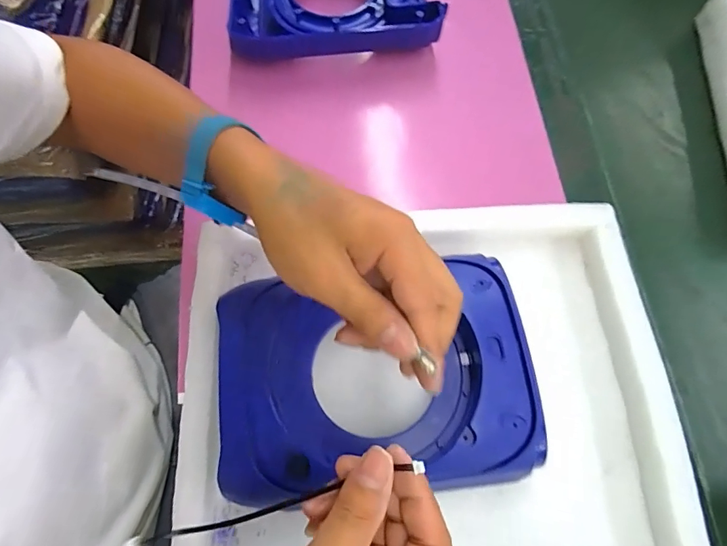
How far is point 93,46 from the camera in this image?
1.040ft

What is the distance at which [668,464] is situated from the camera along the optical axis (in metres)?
0.31

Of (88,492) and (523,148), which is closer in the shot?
(88,492)

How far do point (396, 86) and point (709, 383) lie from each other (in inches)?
16.34

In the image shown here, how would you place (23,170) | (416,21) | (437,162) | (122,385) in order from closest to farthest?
(122,385) < (416,21) < (437,162) < (23,170)

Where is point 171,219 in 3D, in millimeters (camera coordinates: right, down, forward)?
(-393, -109, 871)

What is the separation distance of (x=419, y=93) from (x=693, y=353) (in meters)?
0.37

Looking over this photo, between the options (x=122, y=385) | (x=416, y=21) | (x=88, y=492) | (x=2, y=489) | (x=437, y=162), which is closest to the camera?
(x=2, y=489)

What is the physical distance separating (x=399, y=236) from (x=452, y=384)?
0.509ft

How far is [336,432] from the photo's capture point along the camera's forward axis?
0.31 metres

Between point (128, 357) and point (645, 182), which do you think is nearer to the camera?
point (128, 357)

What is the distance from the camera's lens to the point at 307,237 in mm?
217

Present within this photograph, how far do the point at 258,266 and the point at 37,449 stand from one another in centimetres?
21.7

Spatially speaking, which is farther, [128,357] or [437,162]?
[437,162]

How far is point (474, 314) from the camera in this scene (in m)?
0.31

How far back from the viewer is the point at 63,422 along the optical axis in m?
0.34

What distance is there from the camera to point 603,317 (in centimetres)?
34.4

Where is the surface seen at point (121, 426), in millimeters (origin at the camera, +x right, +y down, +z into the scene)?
(-209, 132, 366)

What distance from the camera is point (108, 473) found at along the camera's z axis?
1.133 ft

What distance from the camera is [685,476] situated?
11.99 inches

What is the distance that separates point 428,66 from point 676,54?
0.32 m

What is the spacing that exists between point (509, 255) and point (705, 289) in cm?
19.5

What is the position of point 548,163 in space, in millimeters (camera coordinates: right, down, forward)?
(195, -117, 461)
